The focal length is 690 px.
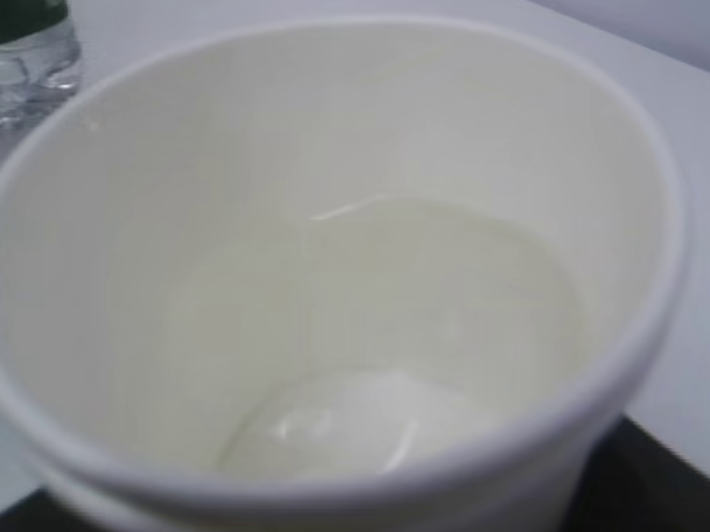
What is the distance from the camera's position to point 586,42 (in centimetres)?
41.9

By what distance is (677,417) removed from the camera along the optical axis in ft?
0.700

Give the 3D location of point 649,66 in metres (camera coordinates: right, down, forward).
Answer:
(0.169, -0.114, 0.390)

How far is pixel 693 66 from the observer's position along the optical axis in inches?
15.49

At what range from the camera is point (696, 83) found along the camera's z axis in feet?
1.221

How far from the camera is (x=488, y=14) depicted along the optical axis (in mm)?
461

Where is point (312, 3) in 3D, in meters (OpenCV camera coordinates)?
(-0.030, -0.189, 0.495)

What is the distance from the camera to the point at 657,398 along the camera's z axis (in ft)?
0.719

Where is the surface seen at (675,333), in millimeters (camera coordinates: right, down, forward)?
(113, 24, 240)

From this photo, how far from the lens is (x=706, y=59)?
0.386 m

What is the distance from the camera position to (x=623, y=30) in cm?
42.1

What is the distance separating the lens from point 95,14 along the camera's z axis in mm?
494
